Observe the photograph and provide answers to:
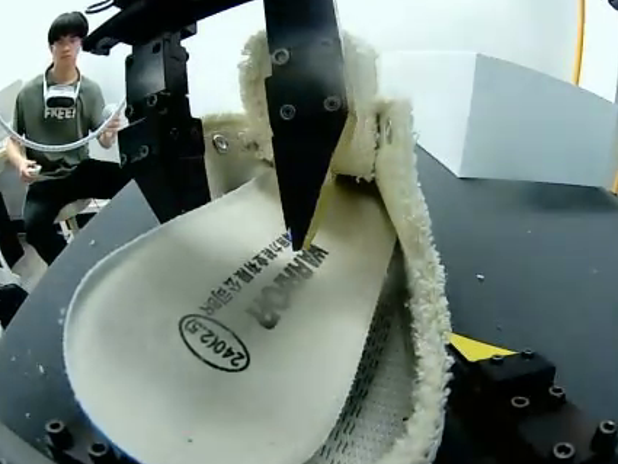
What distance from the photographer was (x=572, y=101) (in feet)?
0.81

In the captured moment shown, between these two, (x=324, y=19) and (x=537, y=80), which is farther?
(x=537, y=80)

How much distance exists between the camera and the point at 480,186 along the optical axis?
289mm

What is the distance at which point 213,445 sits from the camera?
0.163 ft

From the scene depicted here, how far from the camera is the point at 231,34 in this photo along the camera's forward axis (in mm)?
1195

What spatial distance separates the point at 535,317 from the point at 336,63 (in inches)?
6.46

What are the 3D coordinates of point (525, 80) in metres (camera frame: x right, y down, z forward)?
(0.232, -0.167, 0.242)

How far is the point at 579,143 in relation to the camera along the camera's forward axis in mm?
279

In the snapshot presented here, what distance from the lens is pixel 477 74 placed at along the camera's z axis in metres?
0.24

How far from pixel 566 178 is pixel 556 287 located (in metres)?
0.27

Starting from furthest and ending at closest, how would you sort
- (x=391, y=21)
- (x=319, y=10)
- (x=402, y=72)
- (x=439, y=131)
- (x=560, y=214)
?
(x=391, y=21) > (x=402, y=72) > (x=439, y=131) > (x=560, y=214) > (x=319, y=10)

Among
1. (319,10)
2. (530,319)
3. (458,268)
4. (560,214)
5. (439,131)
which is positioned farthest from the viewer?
(439,131)

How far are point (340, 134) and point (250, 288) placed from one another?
5.2cm

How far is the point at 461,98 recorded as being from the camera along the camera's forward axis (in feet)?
0.91

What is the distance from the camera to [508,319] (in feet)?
0.45

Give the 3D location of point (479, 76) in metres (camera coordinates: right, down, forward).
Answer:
(0.168, -0.158, 0.245)

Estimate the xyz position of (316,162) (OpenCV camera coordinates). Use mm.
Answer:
(2, -20, 85)

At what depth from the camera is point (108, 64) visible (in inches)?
47.65

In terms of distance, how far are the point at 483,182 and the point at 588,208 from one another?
5.81 inches

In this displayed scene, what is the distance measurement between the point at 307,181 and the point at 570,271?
0.691 ft

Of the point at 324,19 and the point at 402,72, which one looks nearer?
the point at 324,19

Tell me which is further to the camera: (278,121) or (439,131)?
(439,131)
